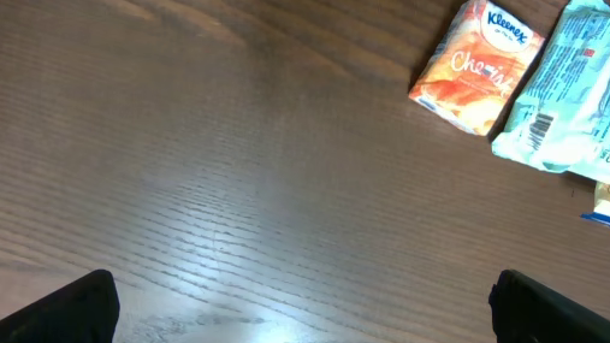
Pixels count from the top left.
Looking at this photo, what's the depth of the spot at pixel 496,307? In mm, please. 94 millimeters.
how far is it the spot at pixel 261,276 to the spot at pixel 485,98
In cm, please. 19.1 centimeters.
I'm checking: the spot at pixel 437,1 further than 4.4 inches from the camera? Yes.
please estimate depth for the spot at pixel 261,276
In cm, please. 28.1 centimeters.
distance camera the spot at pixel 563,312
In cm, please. 7.1 centimeters.
